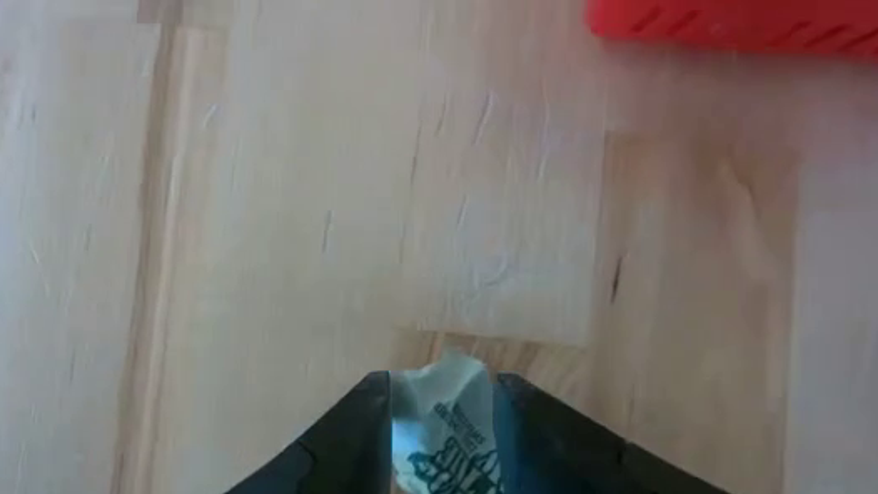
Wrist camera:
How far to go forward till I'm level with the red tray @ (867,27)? 1.6 cm
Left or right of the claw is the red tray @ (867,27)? right
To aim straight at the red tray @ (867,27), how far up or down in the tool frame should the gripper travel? up 7.0 cm
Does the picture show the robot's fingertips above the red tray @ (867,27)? no
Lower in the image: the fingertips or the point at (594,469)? the point at (594,469)
